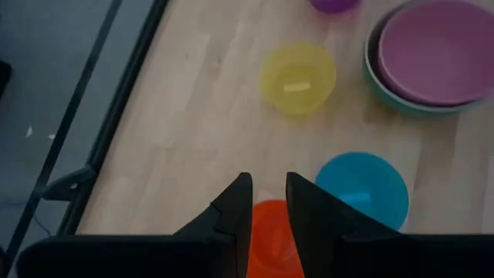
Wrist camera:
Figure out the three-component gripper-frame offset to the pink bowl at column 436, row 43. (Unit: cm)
Right 23.7 cm, up 6.6 cm, forward 25.7 cm
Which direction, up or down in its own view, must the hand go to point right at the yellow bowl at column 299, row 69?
Up
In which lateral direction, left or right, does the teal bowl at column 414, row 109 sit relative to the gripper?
Right
